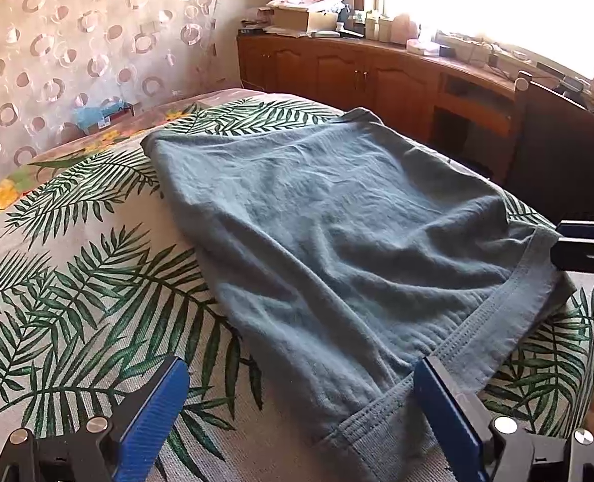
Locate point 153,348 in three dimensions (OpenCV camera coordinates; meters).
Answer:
(-0.071, 0.051, 0.135)

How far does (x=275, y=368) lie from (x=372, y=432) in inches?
1.77

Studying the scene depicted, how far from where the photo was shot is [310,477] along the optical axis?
93mm

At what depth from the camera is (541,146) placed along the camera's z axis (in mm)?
518

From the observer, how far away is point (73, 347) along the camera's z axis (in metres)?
0.132

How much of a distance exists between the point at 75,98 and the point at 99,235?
1871 mm

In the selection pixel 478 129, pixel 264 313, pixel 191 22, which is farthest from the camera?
pixel 191 22

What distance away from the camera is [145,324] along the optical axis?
0.476ft

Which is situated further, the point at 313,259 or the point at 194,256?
the point at 194,256

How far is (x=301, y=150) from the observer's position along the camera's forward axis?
0.253 metres

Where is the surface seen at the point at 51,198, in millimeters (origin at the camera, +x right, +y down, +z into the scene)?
(-258, -54, 253)

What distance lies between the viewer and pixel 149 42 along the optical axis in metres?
1.471

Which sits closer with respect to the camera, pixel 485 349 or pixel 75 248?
pixel 485 349

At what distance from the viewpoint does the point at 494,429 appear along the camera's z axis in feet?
0.192

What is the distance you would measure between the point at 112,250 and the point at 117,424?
15.2 centimetres

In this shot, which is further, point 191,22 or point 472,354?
point 191,22

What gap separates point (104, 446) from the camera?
56 millimetres

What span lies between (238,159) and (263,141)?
0.035 meters

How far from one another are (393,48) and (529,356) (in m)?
1.433

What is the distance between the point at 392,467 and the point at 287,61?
1884 millimetres

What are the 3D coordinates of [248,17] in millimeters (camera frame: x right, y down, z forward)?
(-324, -1528, 1704)

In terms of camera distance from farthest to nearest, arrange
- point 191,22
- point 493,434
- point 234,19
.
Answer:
point 234,19, point 191,22, point 493,434

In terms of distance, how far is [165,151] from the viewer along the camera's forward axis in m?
0.227
